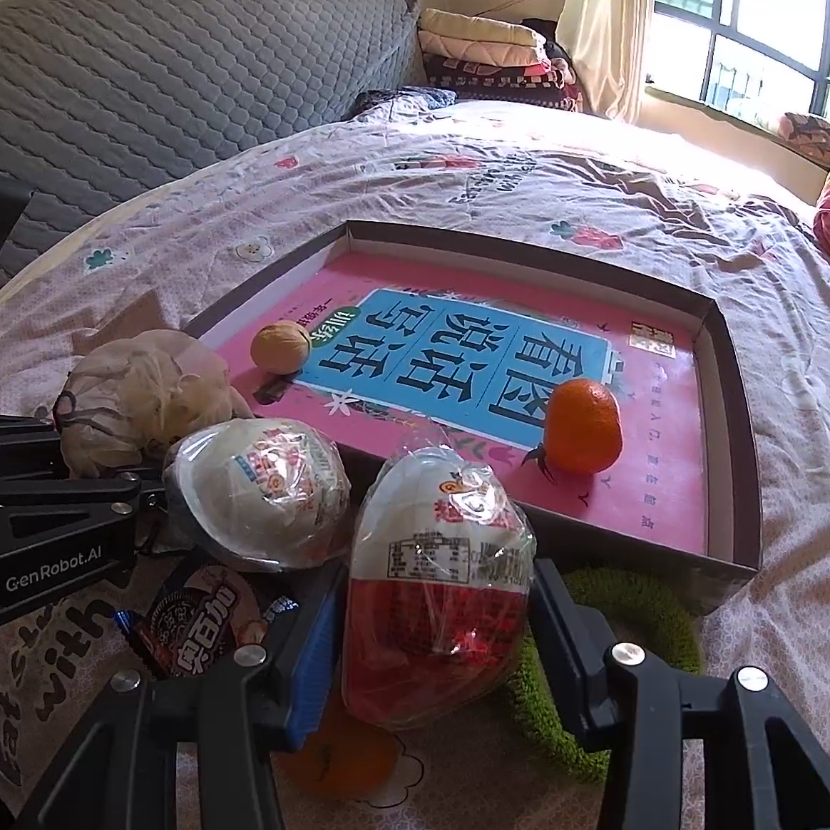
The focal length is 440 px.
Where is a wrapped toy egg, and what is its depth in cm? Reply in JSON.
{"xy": [437, 580], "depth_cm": 9.6}
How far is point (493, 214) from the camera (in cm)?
39.9
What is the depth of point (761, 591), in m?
0.16
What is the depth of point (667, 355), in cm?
25.0
